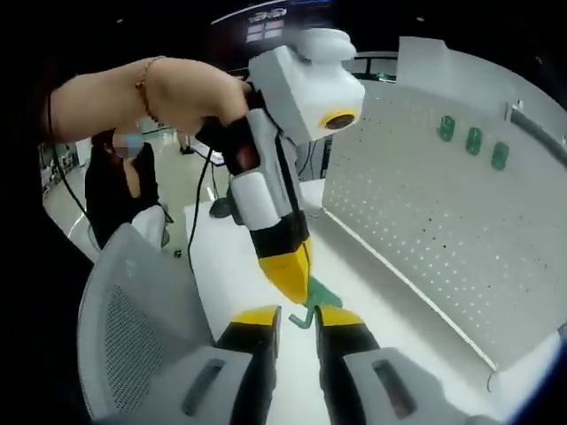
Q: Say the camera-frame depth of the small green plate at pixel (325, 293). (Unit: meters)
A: 0.131 meters.
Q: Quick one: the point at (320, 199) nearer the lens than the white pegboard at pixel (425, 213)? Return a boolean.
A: False
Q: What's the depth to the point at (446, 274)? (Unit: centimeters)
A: 25.8 centimeters.
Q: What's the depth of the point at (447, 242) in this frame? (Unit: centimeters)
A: 25.1 centimeters.
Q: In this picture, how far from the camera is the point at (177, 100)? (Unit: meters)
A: 0.094 meters.
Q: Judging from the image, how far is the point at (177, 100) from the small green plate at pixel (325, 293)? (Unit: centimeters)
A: 17.9 centimeters.
